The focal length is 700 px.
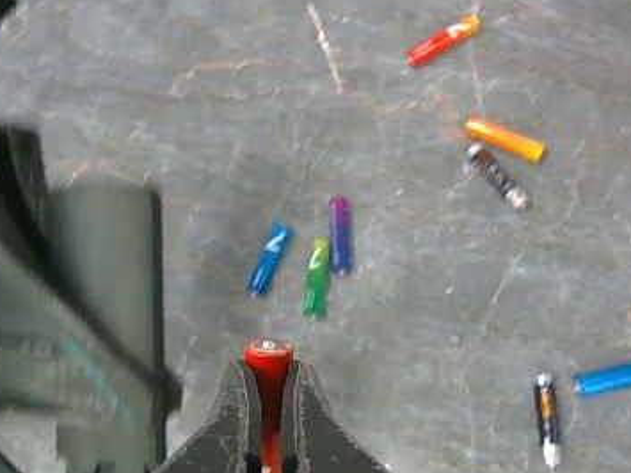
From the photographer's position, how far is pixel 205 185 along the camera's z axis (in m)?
0.422

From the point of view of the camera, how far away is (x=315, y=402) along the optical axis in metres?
0.118

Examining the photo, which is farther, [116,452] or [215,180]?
[215,180]

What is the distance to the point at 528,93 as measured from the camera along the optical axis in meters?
0.393

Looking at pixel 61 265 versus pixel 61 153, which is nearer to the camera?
pixel 61 265

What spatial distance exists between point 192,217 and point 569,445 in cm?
24.0

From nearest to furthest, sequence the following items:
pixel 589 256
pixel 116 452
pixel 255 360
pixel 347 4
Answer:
pixel 255 360, pixel 116 452, pixel 589 256, pixel 347 4

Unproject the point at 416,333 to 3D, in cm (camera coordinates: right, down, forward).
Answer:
(5.2, 5.1, 36.1)

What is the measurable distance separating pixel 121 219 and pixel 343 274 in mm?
179

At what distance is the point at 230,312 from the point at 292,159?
0.097 meters

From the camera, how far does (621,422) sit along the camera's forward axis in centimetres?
32.4

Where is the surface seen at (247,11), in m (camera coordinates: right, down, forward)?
(-0.044, -0.145, 0.461)

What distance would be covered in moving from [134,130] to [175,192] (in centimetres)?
5.7

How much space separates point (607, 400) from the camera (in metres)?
0.328

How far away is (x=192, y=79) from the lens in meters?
0.452

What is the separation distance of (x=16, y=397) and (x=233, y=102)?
0.852 feet

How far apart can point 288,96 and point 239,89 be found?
3.4 centimetres

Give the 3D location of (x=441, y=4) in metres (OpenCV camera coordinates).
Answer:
(0.074, -0.136, 0.427)

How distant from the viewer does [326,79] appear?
0.428m

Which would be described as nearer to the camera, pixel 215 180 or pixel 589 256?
pixel 589 256

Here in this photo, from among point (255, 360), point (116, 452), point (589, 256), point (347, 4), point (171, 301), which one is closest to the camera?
point (255, 360)

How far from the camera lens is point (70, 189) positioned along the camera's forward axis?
0.226 meters

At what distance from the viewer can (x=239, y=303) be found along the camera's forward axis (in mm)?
390
